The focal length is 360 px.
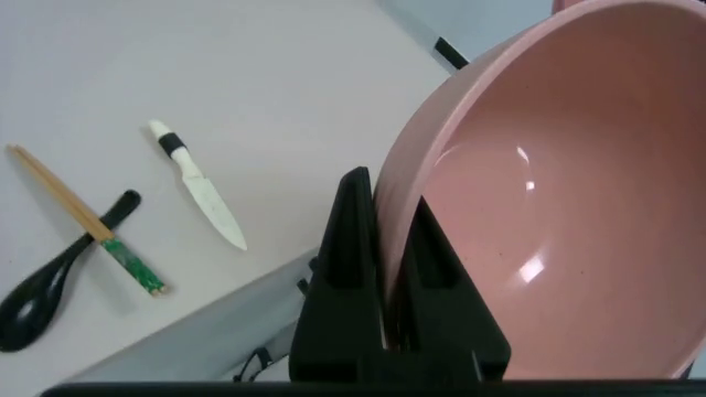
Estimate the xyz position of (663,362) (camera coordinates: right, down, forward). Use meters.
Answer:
(0.120, 0.060, 0.135)

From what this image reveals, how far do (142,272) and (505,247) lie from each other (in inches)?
11.93

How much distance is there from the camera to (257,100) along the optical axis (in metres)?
0.538

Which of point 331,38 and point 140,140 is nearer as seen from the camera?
point 140,140

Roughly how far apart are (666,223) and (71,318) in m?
0.416

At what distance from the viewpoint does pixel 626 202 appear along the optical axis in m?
0.153

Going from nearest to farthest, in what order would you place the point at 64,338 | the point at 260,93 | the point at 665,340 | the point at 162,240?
the point at 665,340 < the point at 64,338 < the point at 162,240 < the point at 260,93

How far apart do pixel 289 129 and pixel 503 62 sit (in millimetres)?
464

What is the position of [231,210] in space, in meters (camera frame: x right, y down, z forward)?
(-0.138, 0.007, 0.419)

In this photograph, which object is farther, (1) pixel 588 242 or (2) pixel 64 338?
(2) pixel 64 338

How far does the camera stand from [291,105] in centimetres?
55.6

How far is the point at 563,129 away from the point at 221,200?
1.170ft

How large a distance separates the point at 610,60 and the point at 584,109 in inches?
0.97

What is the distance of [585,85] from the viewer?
131mm

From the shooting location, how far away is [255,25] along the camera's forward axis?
648mm

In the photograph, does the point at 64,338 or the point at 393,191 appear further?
the point at 64,338

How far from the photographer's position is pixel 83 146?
40.4cm

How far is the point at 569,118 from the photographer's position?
0.145 meters

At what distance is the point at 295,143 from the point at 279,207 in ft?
0.376

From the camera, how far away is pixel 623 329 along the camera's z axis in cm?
14.8

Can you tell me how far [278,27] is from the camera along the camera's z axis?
2.211 feet

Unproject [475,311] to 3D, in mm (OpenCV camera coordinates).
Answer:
(25, 21, 70)

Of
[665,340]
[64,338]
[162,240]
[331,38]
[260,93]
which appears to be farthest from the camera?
[331,38]
